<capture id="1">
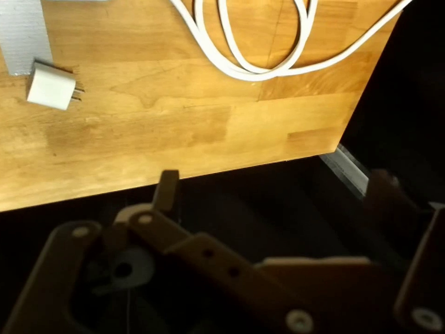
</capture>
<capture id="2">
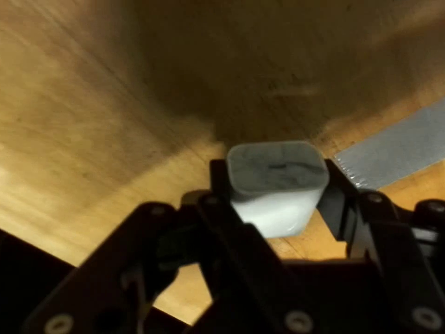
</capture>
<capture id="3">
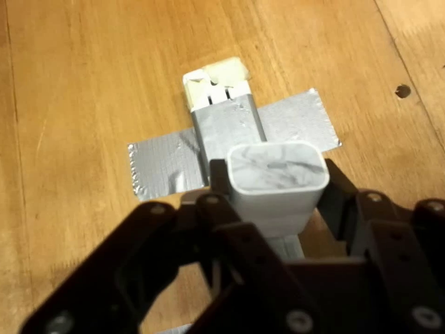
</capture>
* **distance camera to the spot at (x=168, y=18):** 0.313 m
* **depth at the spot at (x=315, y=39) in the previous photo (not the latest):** 0.157 m
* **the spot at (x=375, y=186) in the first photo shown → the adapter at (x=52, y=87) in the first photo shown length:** 0.358 m
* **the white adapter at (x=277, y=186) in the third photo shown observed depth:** 0.145 m
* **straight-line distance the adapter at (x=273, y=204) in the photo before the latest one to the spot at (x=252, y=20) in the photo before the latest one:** 0.081 m
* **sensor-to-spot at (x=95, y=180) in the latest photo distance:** 0.277 m
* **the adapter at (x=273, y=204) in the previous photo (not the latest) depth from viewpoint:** 0.146 m
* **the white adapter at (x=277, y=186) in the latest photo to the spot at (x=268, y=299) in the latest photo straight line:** 0.078 m
